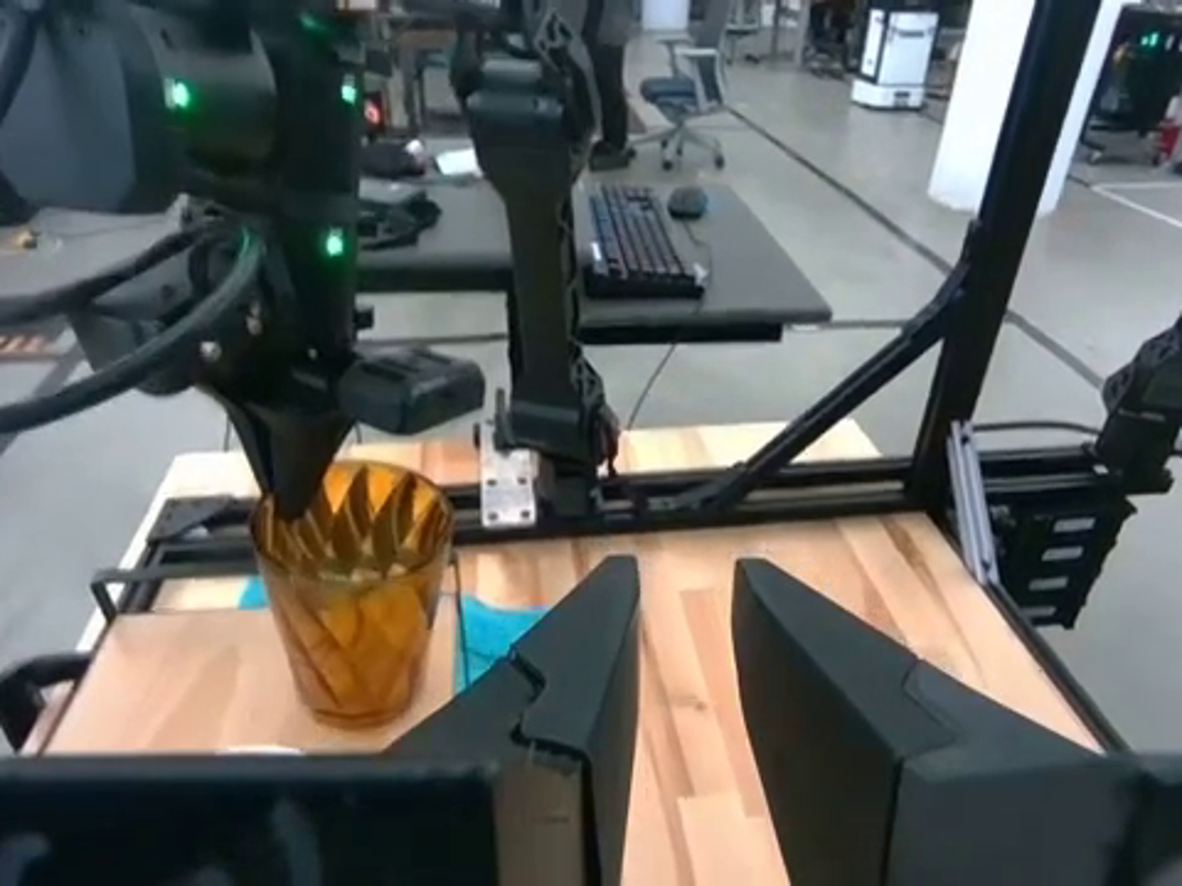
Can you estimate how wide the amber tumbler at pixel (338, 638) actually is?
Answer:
About 8.1 cm.
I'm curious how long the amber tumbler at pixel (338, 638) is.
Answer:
About 12.5 cm.
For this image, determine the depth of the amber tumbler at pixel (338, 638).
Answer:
About 36.7 cm.
